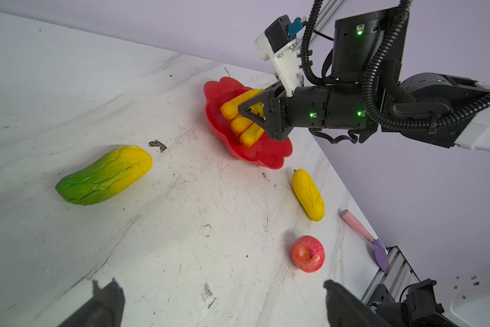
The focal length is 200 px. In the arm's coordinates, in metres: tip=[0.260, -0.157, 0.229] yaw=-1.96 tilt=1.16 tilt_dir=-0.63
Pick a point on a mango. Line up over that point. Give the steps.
Mango: at (103, 179)
Where the gripper would land: (138, 325)
Error right in the picture ≈ -0.085 m
Error up in the picture ≈ 0.140 m
Picture right, in the arm's axes = (cos(yaw), sin(yaw)) = (cos(-1.96), sin(-1.96)) = (-0.379, -0.925)
Picture up, in the arm's axes = (-sin(yaw), cos(yaw)) = (0.925, -0.379)
Move = error right * picture right + error up * picture up = -0.085 * (-0.379, -0.925) + 0.140 * (0.925, -0.379) = (0.162, 0.026) m
Target = tip + move = (0.260, -0.157) + (0.162, 0.026) = (0.422, -0.131) m
Length of the move = sqrt(0.162^2 + 0.026^2) = 0.164 m
Lined up to begin with (within 0.02 m)? 0.164 >= 0.02, so no
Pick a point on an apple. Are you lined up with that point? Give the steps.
Apple: at (308, 255)
Where the gripper would land: (138, 325)
Error right in the picture ≈ 0.270 m
Error up in the picture ≈ 0.103 m
Picture right, in the arm's axes = (cos(yaw), sin(yaw)) = (cos(-1.96), sin(-1.96)) = (-0.379, -0.925)
Picture up, in the arm's axes = (-sin(yaw), cos(yaw)) = (0.925, -0.379)
Move = error right * picture right + error up * picture up = 0.270 * (-0.379, -0.925) + 0.103 * (0.925, -0.379) = (-0.007, -0.289) m
Target = tip + move = (0.260, -0.157) + (-0.007, -0.289) = (0.253, -0.446) m
Length of the move = sqrt((-0.007)^2 + (-0.289)^2) = 0.289 m
Lined up (within 0.02 m)? 0.289 >= 0.02, so no
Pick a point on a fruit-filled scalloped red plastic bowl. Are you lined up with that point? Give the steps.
Fruit-filled scalloped red plastic bowl: at (268, 153)
Where the gripper would land: (138, 325)
Error right in the picture ≈ 0.225 m
Error up in the picture ≈ 0.336 m
Picture right, in the arm's axes = (cos(yaw), sin(yaw)) = (cos(-1.96), sin(-1.96)) = (-0.379, -0.925)
Picture up, in the arm's axes = (-sin(yaw), cos(yaw)) = (0.925, -0.379)
Move = error right * picture right + error up * picture up = 0.225 * (-0.379, -0.925) + 0.336 * (0.925, -0.379) = (0.226, -0.335) m
Target = tip + move = (0.260, -0.157) + (0.226, -0.335) = (0.486, -0.492) m
Length of the move = sqrt(0.226^2 + (-0.335)^2) = 0.404 m
Lined up (within 0.02 m)? 0.404 >= 0.02, so no
